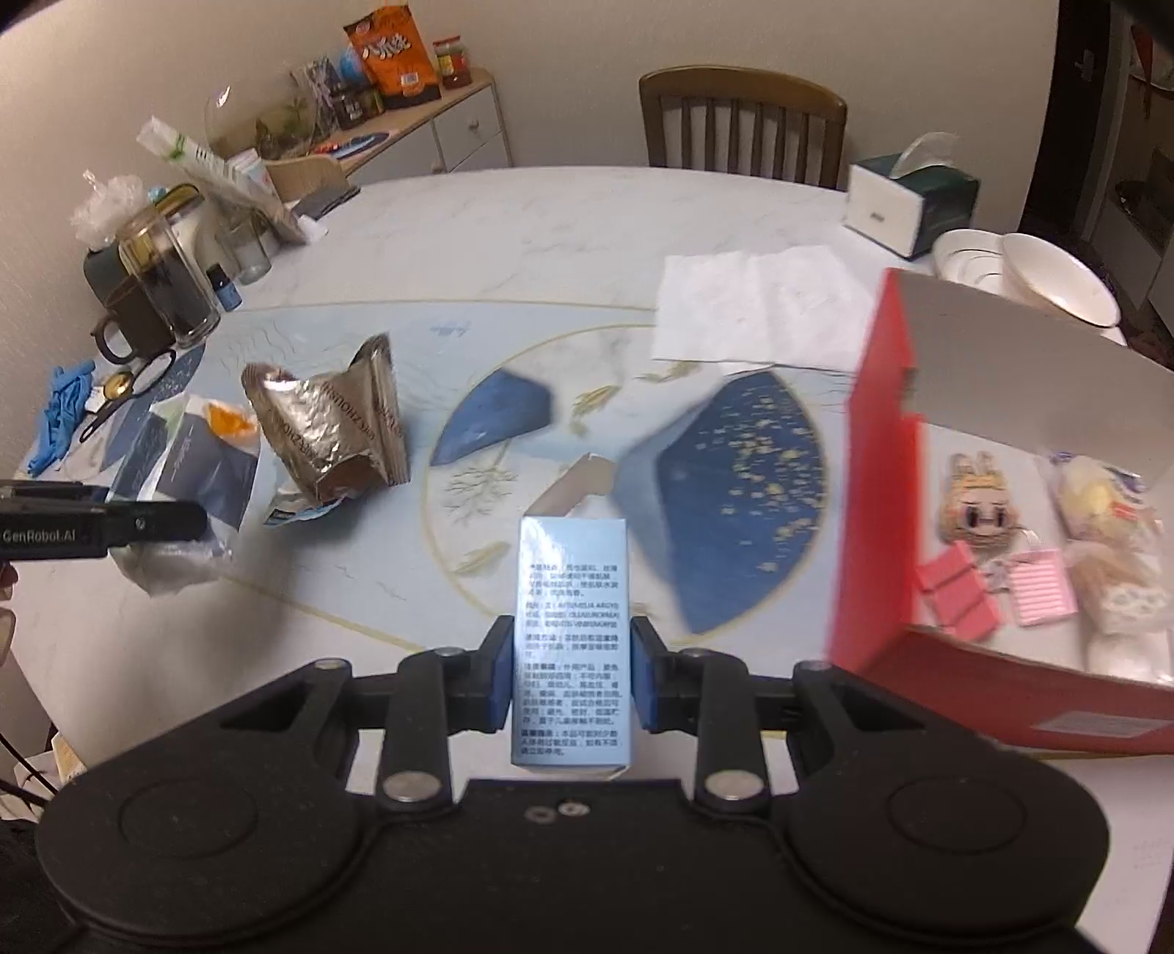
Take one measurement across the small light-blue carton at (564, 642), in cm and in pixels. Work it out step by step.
Actual size ≈ 2.6 cm
Opposite edges: (514, 642), (630, 643)
Size in pixels = √((630 - 514)² + (643 - 642)²) = 116 px
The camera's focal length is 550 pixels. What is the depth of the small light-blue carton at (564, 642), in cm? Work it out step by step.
Depth = focal length × actual size / size in pixels = 550 × 2.6 / 116 = 12.3 cm
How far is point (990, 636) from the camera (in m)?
0.214
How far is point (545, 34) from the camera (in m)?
0.885
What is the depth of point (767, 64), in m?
0.788
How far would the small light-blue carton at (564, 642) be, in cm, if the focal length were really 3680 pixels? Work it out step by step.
Depth = focal length × actual size / size in pixels = 3680 × 2.6 / 116 = 82.5 cm
